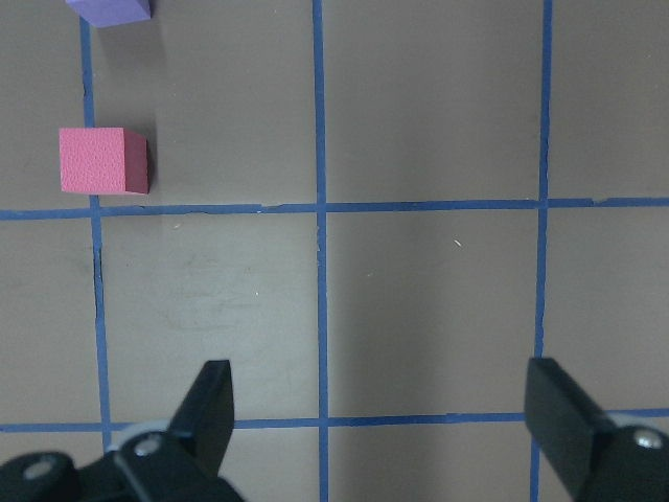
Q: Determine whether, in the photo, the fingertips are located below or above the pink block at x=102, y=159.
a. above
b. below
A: b
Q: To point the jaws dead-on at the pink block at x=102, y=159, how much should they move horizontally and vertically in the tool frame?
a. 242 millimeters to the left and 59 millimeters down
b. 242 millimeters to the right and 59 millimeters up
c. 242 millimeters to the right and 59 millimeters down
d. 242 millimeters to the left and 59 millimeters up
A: d
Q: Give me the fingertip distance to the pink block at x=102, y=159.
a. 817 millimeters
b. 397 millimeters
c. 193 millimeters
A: b
